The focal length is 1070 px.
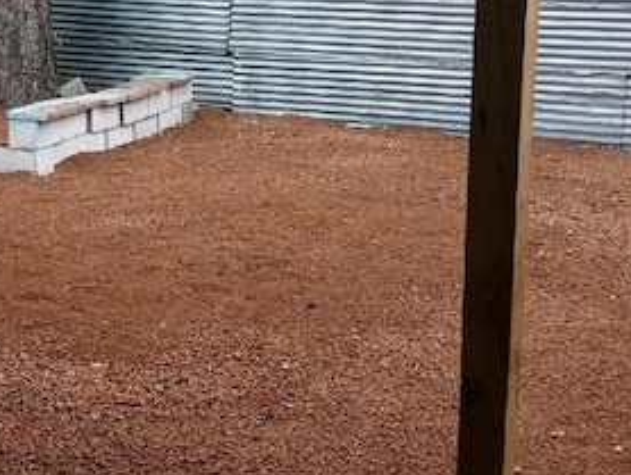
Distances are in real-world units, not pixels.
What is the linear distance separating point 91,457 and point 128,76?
758cm

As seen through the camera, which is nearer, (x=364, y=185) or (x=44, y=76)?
(x=364, y=185)

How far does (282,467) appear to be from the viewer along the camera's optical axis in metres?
3.44

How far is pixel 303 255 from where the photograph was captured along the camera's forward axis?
5.73 m

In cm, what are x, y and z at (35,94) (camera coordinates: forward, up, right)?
(997, 137, -270)

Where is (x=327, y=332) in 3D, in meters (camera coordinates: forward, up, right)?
(4.63, -0.40, 0.05)

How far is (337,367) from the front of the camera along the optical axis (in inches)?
168

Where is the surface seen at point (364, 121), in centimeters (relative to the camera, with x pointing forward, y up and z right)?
(956, 104, 43)

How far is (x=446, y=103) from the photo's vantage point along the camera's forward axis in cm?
926

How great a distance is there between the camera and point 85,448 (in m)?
3.48

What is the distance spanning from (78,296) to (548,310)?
2.15 metres

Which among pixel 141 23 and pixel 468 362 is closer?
pixel 468 362

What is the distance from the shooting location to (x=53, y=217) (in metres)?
6.28

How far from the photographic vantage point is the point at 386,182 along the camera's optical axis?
24.3 ft

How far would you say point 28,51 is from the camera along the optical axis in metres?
9.86

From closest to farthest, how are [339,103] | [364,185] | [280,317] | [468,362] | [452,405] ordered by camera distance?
[468,362], [452,405], [280,317], [364,185], [339,103]

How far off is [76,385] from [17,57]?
258 inches

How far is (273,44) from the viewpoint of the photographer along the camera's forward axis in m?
9.73

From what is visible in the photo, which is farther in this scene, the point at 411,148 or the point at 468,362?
the point at 411,148

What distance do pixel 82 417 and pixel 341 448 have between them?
0.90 m

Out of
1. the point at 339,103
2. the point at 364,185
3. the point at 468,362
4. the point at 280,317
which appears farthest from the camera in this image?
the point at 339,103

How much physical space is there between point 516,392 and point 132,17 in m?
8.88

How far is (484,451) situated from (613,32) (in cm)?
699
